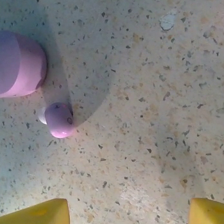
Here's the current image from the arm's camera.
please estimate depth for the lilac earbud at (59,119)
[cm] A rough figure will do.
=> 15
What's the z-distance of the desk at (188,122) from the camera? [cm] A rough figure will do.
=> 12
